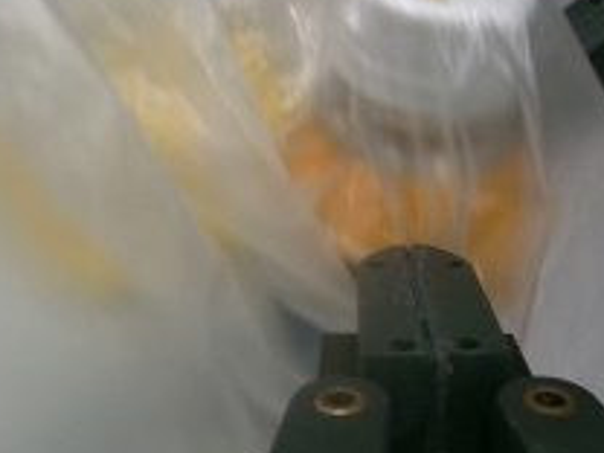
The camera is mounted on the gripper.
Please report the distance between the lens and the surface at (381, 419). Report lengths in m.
0.065m
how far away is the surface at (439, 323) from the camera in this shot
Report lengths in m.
0.082m
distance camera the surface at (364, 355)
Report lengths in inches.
3.0in
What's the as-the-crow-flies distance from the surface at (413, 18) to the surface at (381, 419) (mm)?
74mm
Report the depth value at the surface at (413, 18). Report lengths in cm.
11.1cm
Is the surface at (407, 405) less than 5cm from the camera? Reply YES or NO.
NO
